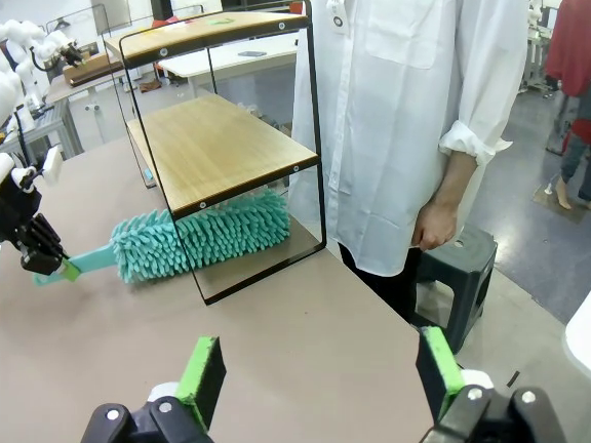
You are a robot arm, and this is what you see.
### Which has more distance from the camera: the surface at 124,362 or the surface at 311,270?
The surface at 311,270

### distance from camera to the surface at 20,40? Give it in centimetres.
175.6 cm

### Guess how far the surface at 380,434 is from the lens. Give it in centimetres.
33.4 cm

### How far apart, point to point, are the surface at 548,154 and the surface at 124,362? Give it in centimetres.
307.6 cm

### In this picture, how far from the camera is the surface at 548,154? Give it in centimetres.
242.4 cm

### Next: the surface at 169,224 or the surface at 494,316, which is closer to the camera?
The surface at 169,224

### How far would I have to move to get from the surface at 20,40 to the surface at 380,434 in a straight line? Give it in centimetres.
279.3 cm

